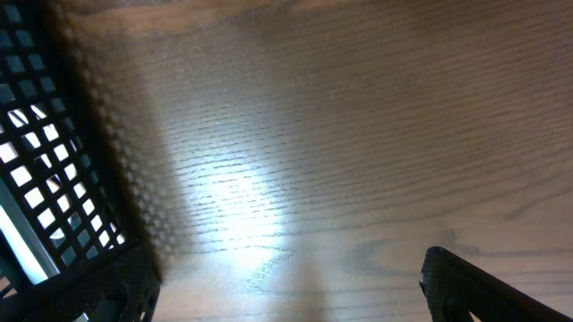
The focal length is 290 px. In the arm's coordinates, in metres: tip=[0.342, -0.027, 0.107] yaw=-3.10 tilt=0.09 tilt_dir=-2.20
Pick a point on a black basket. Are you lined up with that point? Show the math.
Black basket: at (64, 209)
Where the gripper would land: (275, 149)
Gap right in the picture ≈ -0.120 m
Gap up in the picture ≈ -0.018 m
Picture right, in the arm's axes = (cos(yaw), sin(yaw)) = (cos(-3.10), sin(-3.10)) = (-0.999, -0.042)
Picture up, in the arm's axes = (-sin(yaw), cos(yaw)) = (0.042, -0.999)
Move = gap right × picture right + gap up × picture up = -0.120 × (-0.999, -0.042) + (-0.018) × (0.042, -0.999) = (0.119, 0.023) m
Target = tip + move = (0.342, -0.027) + (0.119, 0.023) = (0.461, -0.004) m
Length of the move = √(0.119² + 0.023²) = 0.121 m
Lined up (within 0.02 m)? 0.121 ≥ 0.02, so no
